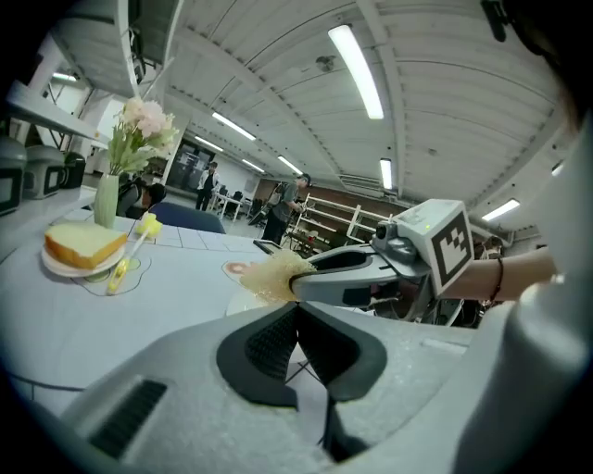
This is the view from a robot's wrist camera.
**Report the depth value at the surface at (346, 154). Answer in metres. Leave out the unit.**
3.13

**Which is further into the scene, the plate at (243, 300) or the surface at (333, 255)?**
plate at (243, 300)

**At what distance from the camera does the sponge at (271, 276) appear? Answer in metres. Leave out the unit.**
0.14

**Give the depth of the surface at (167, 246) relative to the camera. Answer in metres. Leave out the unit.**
0.26

